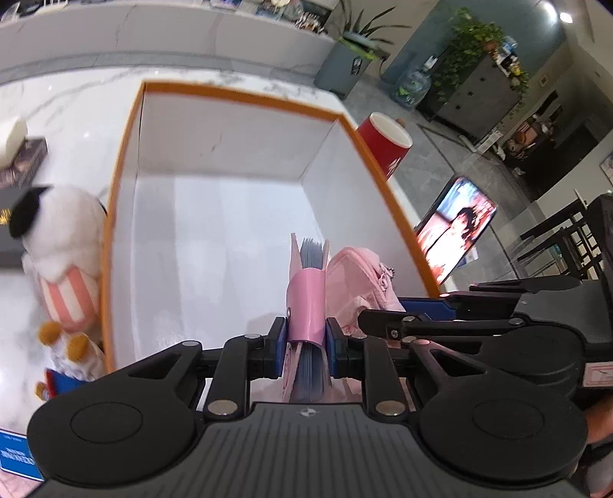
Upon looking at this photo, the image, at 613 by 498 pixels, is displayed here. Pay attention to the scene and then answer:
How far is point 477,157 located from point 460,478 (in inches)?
128.34

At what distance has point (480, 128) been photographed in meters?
2.476

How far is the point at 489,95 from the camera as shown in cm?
202.0

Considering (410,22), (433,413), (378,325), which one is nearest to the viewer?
(433,413)

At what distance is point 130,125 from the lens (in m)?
0.158

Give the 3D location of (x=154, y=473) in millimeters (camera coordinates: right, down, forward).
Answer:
(-28, 40, 37)

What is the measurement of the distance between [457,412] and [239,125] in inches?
10.75

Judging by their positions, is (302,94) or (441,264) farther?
(302,94)

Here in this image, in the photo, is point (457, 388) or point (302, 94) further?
point (302, 94)

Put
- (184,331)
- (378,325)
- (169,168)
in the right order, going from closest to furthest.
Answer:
(378,325) < (184,331) < (169,168)

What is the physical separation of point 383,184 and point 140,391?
0.226 m

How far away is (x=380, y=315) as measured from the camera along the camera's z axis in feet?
0.491

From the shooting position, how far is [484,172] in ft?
7.831

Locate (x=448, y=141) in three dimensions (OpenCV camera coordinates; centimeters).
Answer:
(127.8, -105.1, 219.6)

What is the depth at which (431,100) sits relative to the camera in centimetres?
209.2

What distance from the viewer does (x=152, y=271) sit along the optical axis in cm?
21.8

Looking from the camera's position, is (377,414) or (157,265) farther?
(157,265)

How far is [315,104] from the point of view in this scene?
19.92 inches

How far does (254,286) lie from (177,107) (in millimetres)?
176

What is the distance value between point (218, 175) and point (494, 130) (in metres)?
3.486

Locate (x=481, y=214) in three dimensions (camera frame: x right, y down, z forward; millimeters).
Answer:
(177, -45, 249)

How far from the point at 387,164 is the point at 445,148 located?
2098mm

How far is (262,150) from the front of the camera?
0.946 ft
